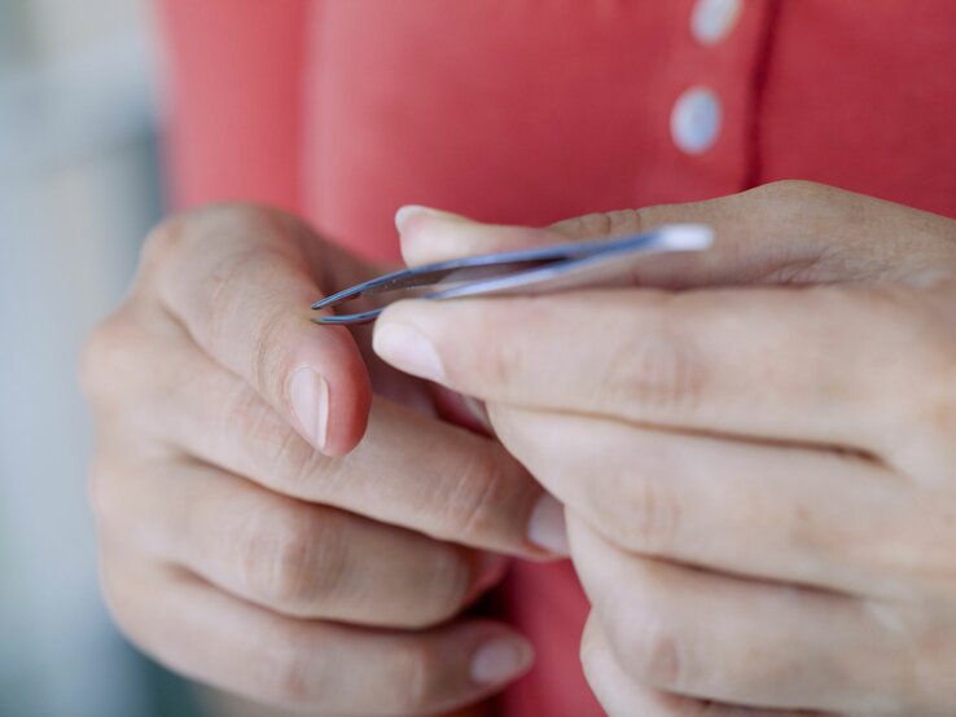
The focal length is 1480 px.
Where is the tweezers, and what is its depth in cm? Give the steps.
Position in the image: (518, 271)
Edge pixels: (312, 306), (713, 236)
Size in pixels = sqrt((713 - 312)^2 + (306 - 236)^2) = 407 px
Real size: about 6.3 cm
Depth = focal length * real size / size in pixels = 1480 * 6.3 / 407 = 22.9 cm
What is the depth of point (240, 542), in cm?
31.6
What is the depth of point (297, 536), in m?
0.311
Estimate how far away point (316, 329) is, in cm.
27.8
